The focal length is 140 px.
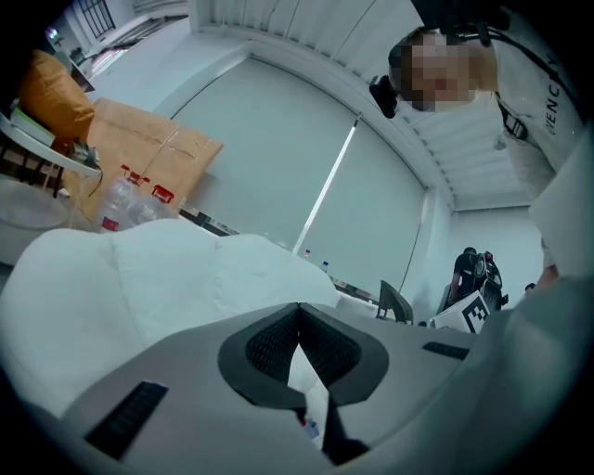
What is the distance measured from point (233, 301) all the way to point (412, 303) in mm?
2517

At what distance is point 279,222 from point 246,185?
46.1 cm

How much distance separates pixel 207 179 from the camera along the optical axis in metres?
1.087

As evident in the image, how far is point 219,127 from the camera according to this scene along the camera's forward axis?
109.2 centimetres

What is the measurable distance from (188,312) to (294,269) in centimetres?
33.7

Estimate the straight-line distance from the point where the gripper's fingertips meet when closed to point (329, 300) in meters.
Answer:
0.433

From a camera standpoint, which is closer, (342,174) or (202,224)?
(202,224)

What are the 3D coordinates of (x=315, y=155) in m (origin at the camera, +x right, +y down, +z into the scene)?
(0.193, -0.872, 1.396)

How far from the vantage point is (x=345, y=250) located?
1520 mm

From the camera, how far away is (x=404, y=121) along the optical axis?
144.2 centimetres

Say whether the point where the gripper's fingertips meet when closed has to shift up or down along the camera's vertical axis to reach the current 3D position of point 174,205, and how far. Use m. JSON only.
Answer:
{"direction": "up", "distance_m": 0.253}

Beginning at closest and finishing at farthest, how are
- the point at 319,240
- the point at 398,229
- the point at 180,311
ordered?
the point at 180,311, the point at 319,240, the point at 398,229

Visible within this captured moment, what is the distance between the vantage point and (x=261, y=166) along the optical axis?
123.1 centimetres

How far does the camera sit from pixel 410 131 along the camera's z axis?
1.504 meters

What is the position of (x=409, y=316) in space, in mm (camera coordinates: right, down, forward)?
(1099, 798, 1039)

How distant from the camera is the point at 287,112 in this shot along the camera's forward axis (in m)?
1.294

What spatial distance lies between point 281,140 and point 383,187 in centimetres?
146.1

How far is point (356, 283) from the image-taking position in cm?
158.6

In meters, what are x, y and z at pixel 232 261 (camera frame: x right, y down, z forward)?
(-0.180, 0.071, 0.365)

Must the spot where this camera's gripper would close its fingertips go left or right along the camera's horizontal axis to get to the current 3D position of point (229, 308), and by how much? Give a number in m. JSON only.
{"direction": "left", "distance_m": 0.175}

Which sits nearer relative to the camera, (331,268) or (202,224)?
(202,224)

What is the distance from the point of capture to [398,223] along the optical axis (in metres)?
1.819

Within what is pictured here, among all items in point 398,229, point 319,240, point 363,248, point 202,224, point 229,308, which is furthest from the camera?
point 398,229

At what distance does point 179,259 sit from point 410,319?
176.3 cm

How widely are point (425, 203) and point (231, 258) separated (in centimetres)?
315.6

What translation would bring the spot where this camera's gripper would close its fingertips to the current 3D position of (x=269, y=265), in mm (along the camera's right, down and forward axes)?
(-94, 41, 313)
